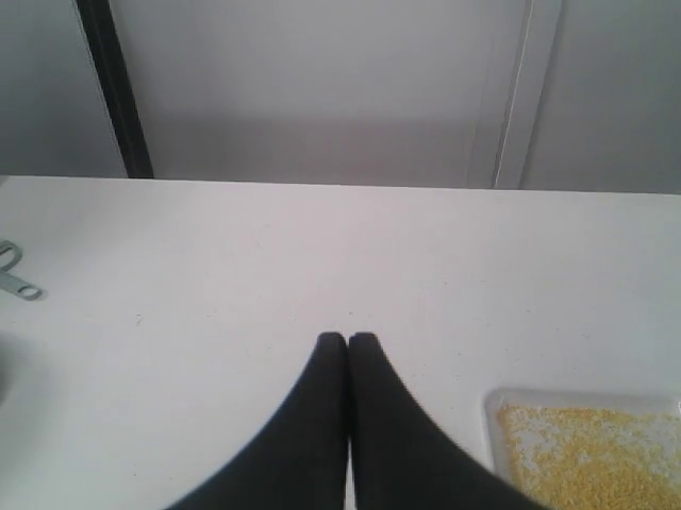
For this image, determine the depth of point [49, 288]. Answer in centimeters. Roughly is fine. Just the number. 59
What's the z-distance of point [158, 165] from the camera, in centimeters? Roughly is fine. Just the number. 108
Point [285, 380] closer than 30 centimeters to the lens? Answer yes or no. no
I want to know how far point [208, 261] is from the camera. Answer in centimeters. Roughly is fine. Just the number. 63
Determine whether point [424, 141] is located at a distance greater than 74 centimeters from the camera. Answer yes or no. yes
